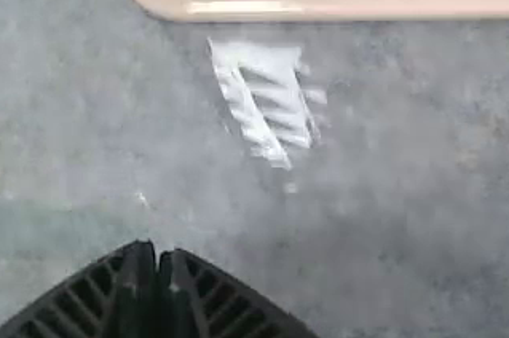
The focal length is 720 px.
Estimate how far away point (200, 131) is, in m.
0.170
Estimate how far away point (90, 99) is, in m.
0.180
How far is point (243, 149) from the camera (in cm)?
16.7
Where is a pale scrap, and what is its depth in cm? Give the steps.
Location: (265, 98)
Edges: (230, 114), (299, 77)
Span in pixels = sqrt((299 - 230)^2 + (114 - 77)^2) = 78 px
True span: about 1.8 cm
Distance from the camera = focal length * true span / span in pixels = 720 * 1.8 / 78 = 16.6 cm
